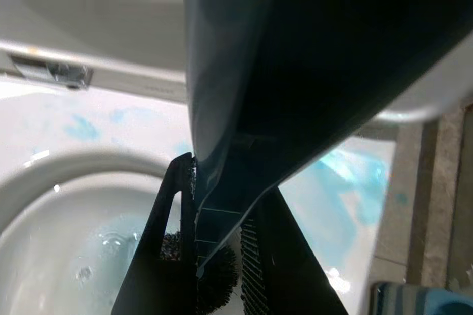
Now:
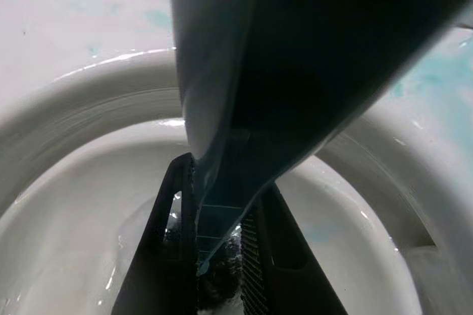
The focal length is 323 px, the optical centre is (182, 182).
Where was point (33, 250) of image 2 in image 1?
[18, 264]
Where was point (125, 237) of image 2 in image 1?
[86, 253]
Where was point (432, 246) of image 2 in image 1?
hidden
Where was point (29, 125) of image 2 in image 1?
[6, 189]
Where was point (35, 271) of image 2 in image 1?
[21, 278]
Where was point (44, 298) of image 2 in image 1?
[28, 296]
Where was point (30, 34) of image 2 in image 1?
[2, 144]
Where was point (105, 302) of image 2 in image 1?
[73, 299]
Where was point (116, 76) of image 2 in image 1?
[54, 159]
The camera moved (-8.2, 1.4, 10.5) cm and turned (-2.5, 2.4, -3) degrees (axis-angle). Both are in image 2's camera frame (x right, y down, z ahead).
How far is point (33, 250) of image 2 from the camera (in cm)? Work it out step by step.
Same point in image 1: (18, 264)
Lens distortion: small
Without the rotation = (18, 264) rotated by (2.5, -2.4, 3) degrees = (-2, 242)
Disparity in x = -2 - 33 = -35 px
Pixels from centre = -2 - 182 = -184 px
Depth = (focal length × move right - pixels from centre × move ahead) / disparity = (323 × (-8.2) - (-184) × 10.5) / (-35) = (-2648.6 - (-1932)) / (-35) = -716.6 / (-35) = 20.5 cm
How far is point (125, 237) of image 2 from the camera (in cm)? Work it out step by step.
Same point in image 1: (86, 253)
Lens distortion: small
Without the rotation = (86, 253) rotated by (2.5, -2.4, 3) degrees = (69, 234)
Disparity in x = 69 - 125 = -56 px
Pixels from centre = 69 - 182 = -113 px
Depth = (focal length × move right - pixels from centre × move ahead) / disparity = (323 × (-8.2) - (-113) × 10.5) / (-56) = (-2648.6 - (-1186.5)) / (-56) = -1462.1 / (-56) = 26.1 cm
